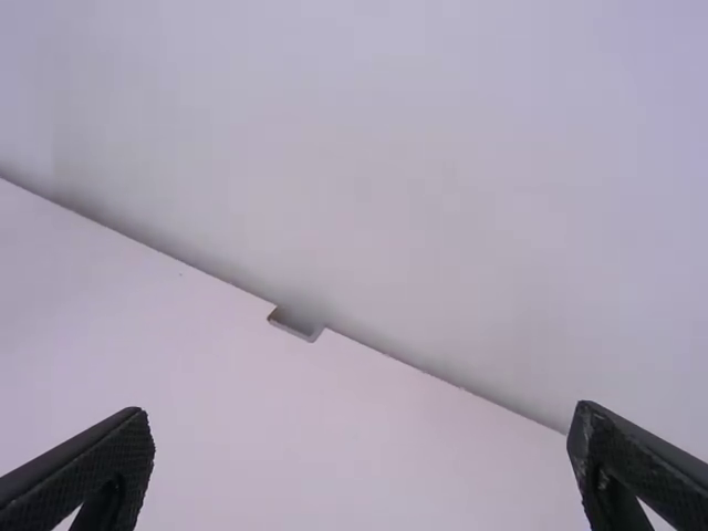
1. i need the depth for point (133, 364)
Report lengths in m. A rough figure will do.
About 0.43 metres
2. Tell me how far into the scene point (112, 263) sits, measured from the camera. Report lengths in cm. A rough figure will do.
About 54 centimetres
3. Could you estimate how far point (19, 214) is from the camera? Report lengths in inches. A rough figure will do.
About 23 inches
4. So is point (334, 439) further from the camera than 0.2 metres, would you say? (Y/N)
Y
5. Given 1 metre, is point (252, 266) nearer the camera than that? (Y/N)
Y
